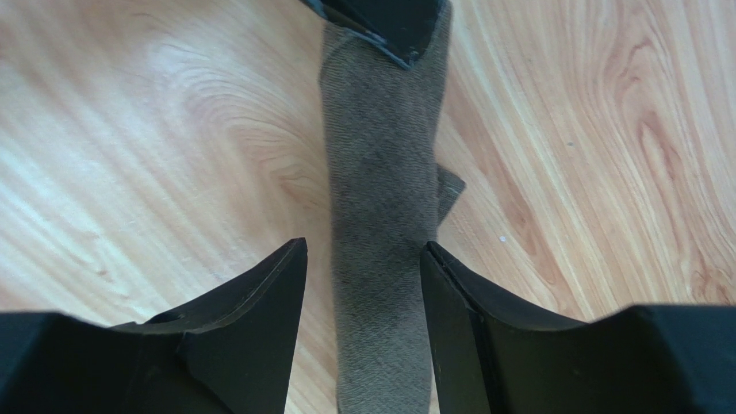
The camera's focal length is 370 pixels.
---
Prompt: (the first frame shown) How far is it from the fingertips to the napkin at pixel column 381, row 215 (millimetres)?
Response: 15 mm

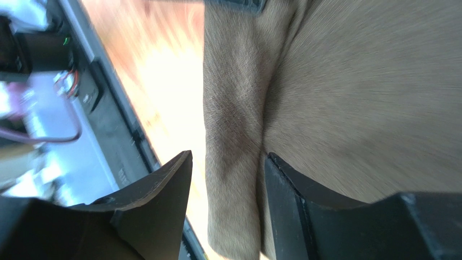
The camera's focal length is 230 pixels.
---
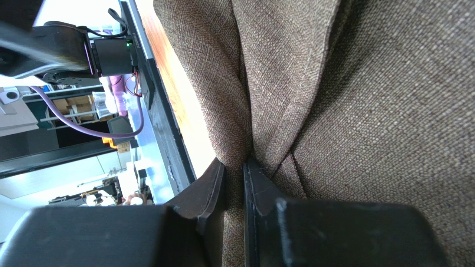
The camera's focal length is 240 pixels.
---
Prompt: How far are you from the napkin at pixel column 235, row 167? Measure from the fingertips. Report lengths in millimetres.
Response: 22 mm

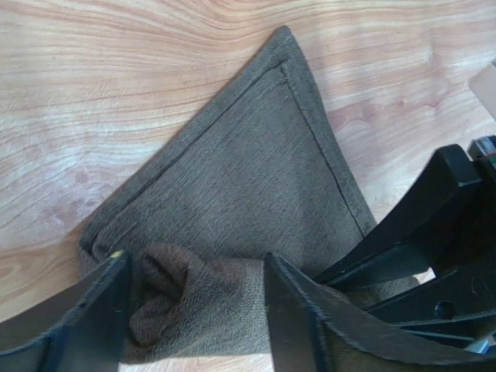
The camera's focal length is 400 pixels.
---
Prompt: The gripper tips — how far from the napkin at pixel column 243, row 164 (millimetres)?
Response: 92 mm

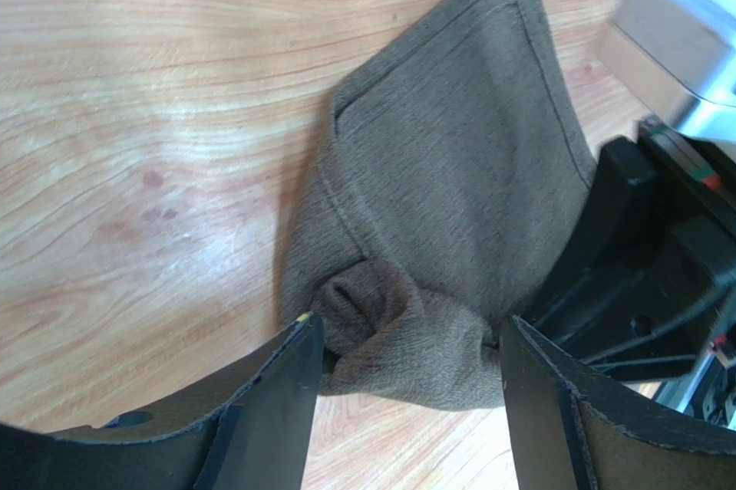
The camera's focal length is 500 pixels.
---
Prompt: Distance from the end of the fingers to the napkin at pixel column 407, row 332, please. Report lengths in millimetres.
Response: 31 mm

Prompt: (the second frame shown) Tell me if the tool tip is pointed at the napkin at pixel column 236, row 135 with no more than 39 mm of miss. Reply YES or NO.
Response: YES

